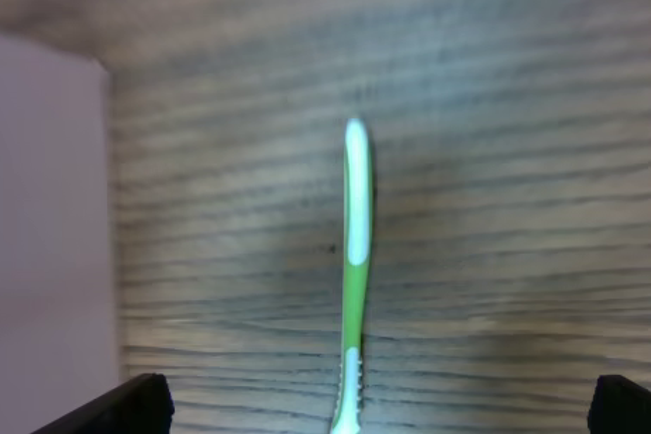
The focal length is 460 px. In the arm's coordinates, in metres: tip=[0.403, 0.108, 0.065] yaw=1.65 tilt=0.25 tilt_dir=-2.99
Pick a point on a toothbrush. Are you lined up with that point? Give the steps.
Toothbrush: pixel (357, 174)
Where the gripper would land: (378, 289)
Error right in the picture ≈ -0.008 m
Error up in the picture ≈ 0.043 m
Picture right, in the arm's axes = (cos(yaw), sin(yaw)) = (cos(1.65), sin(1.65)) = (-0.079, 0.997)
Picture up, in the arm's axes = (-sin(yaw), cos(yaw)) = (-0.997, -0.079)
Move = error right · picture right + error up · picture up = -0.008 · (-0.079, 0.997) + 0.043 · (-0.997, -0.079) = (-0.042, -0.011) m
Target = tip + move = (0.403, 0.108) + (-0.042, -0.011) = (0.361, 0.097) m
Distance to move = √((-0.042)² + (-0.011)²) = 0.043 m
Lined up (within 0.02 m)? 0.043 ≥ 0.02, so no
